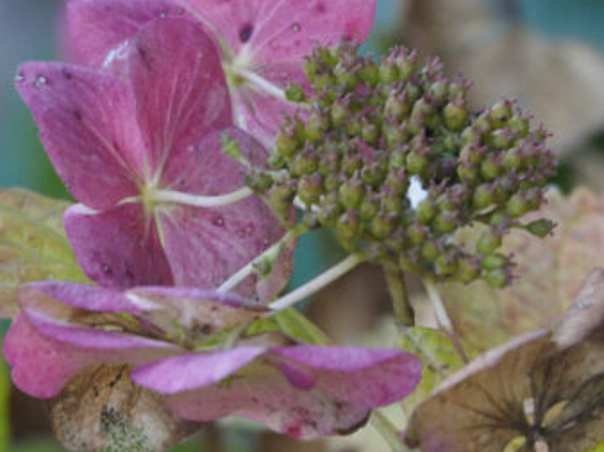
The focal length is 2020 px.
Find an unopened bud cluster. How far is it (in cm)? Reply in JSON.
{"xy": [406, 165], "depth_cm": 22.0}
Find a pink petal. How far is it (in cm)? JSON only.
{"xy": [270, 404], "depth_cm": 21.2}
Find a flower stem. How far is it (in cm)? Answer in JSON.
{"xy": [317, 283], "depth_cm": 21.6}
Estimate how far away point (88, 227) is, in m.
0.225
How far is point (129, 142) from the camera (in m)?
0.228
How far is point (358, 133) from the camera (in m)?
0.222
